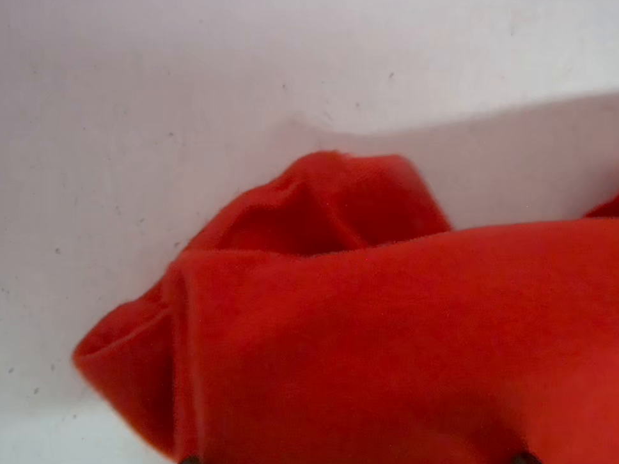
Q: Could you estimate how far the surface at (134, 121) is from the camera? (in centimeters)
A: About 13.6 cm.
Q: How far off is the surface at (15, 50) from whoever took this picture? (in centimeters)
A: About 13.6 cm.
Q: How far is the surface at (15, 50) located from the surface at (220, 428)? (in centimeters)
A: About 12.0 cm.
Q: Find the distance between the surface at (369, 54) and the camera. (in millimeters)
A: About 138 mm.
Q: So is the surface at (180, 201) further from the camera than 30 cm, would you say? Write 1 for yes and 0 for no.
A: 0
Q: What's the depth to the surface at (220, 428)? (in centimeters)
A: About 9.0 cm.
